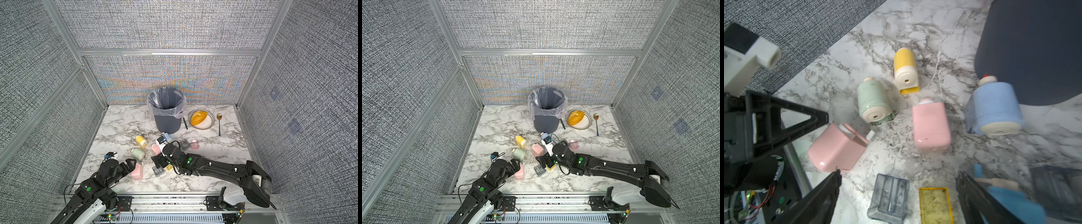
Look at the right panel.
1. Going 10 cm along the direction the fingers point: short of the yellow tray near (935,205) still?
No
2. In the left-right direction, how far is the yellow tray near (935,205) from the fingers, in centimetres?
That's 6.0 cm right.
